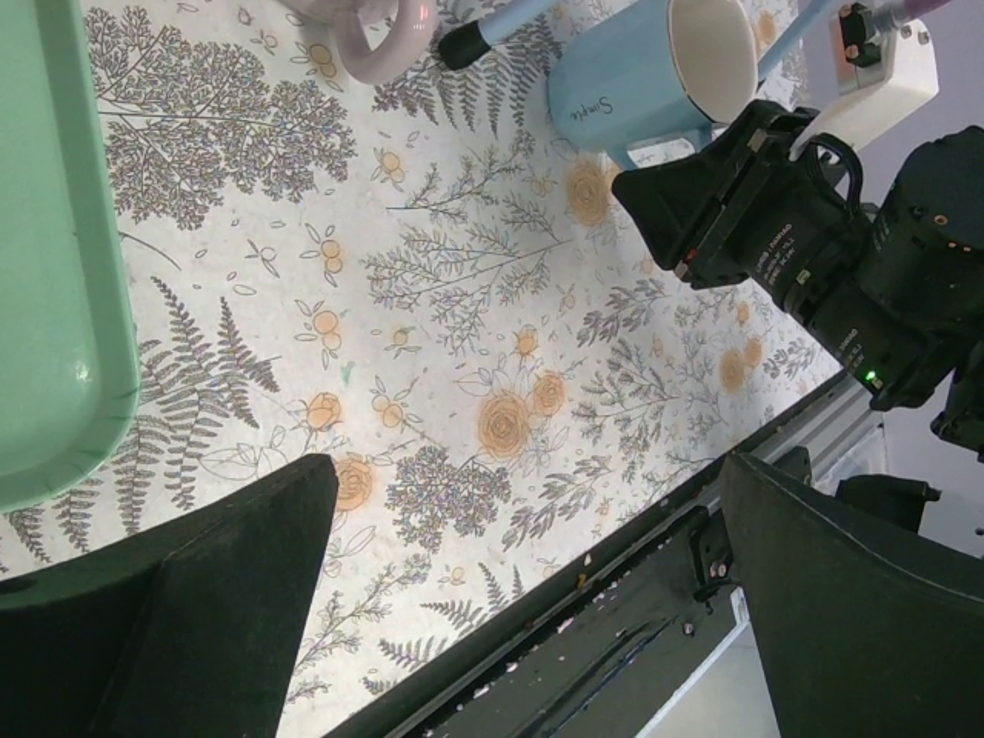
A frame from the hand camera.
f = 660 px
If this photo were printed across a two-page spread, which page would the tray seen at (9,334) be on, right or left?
left
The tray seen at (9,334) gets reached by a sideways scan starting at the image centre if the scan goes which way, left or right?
left
